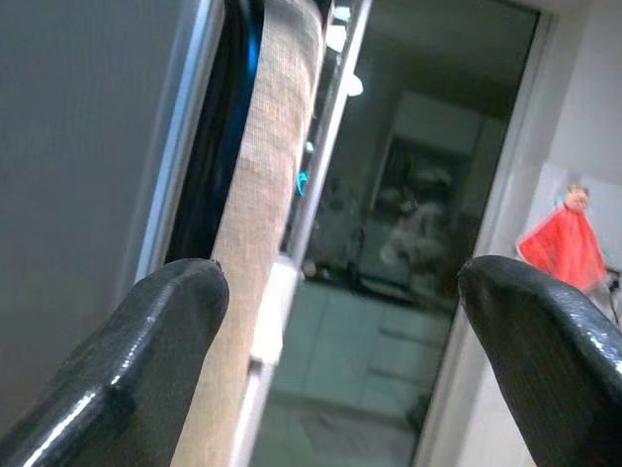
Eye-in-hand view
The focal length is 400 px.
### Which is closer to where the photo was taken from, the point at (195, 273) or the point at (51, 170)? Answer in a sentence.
It looks like the point at (195, 273) is nearer.

